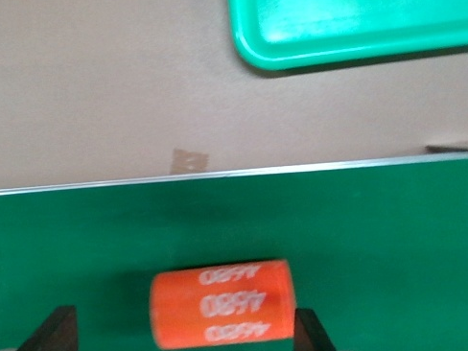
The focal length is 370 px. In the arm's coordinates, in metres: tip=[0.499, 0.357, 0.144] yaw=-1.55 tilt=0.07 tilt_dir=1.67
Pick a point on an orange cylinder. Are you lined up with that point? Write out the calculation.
Orange cylinder: pixel (222, 305)
Going straight down, the gripper lands at: (199, 275)
Error right in the image ≈ 0.014 m
Error up in the image ≈ -0.011 m
Image right, in the arm's axes = (cos(yaw), sin(yaw)) = (cos(-1.55), sin(-1.55)) = (0.021, -1.000)
Image up, in the arm's axes = (-sin(yaw), cos(yaw)) = (1.000, 0.021)
Move = error right × image right + error up × image up = 0.014 × (0.021, -1.000) + (-0.011) × (1.000, 0.021) = (-0.011, -0.014) m
New position = tip + move = (0.499, 0.357) + (-0.011, -0.014) = (0.488, 0.343) m
Distance to move = √((-0.011)² + (-0.014)²) = 0.018 m
Lined up (within 0.02 m)? 0.018 < 0.02, so yes
